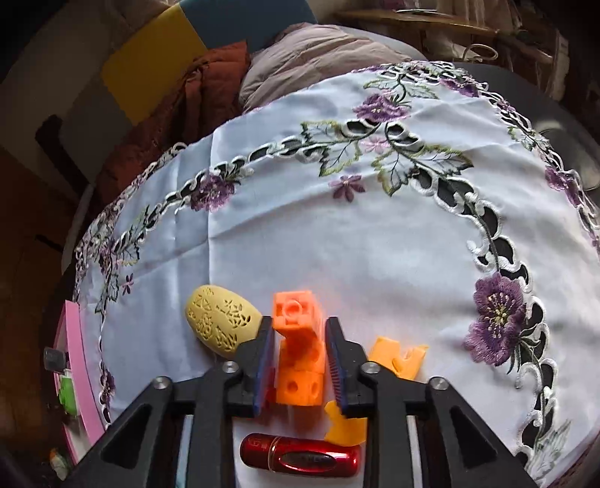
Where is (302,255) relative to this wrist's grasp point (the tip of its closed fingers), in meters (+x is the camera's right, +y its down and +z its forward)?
(0.001, -0.041, 0.040)

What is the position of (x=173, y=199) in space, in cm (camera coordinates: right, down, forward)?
(-15.8, -7.9, 25.3)

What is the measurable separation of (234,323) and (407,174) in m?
0.174

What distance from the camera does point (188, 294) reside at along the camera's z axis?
19.0 cm

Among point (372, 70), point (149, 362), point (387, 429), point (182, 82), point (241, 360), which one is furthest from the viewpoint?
point (182, 82)

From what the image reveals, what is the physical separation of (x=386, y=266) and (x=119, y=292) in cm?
30.0

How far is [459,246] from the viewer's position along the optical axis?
0.132 metres

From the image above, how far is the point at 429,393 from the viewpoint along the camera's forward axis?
6.5cm

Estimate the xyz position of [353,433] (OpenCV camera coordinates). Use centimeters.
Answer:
(2.7, 8.6, 9.1)

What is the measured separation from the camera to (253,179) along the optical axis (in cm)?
21.7

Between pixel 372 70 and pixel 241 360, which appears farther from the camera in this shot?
pixel 372 70

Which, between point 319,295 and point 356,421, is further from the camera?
point 319,295

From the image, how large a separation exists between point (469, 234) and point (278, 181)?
169 mm

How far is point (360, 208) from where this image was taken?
16.9 centimetres

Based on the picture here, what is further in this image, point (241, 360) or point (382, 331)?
point (382, 331)

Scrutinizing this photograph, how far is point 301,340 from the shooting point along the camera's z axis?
12.2 cm

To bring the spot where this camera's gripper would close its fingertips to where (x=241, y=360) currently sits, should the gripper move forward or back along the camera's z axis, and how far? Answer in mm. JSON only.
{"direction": "back", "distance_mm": 42}

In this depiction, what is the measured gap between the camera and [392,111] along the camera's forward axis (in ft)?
0.653

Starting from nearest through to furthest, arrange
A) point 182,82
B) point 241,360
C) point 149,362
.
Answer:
1. point 241,360
2. point 149,362
3. point 182,82

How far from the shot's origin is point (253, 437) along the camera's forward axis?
111 millimetres

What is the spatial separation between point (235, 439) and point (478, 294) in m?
0.196

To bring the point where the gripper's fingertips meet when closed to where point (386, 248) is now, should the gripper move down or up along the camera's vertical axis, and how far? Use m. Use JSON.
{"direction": "up", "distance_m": 0.046}

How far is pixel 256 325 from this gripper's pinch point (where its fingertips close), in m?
0.030

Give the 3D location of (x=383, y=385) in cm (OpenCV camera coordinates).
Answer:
(3.0, 4.4, 7.0)

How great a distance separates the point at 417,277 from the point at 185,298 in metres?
0.188

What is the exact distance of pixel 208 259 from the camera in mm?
196

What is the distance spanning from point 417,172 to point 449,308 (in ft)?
0.369
